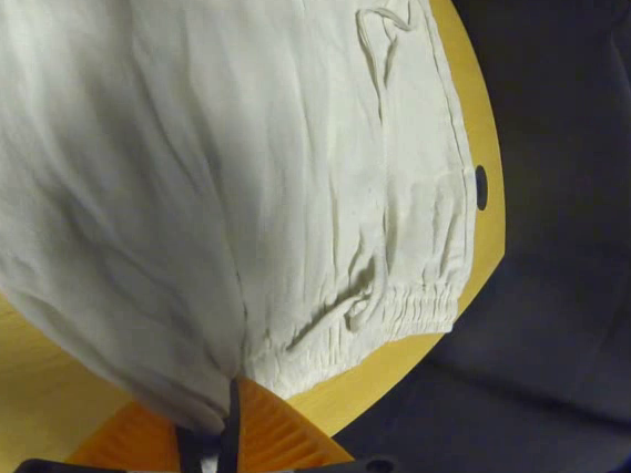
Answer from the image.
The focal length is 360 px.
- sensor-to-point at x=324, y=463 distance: 7.9 centimetres
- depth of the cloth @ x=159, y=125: 11.2 centimetres
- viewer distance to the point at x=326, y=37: 18.0 centimetres
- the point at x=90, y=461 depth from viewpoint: 6.2 centimetres
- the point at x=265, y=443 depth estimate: 8.9 centimetres
